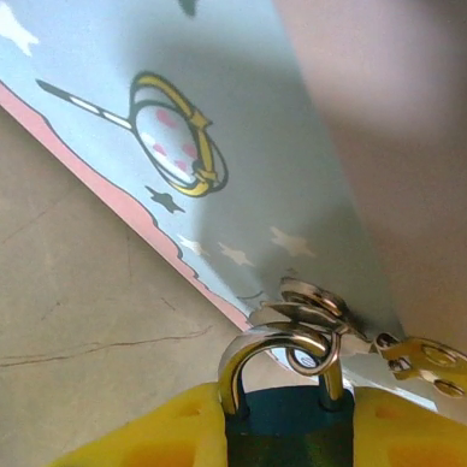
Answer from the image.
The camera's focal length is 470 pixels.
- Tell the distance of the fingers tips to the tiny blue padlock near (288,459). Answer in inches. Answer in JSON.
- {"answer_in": 0.6}
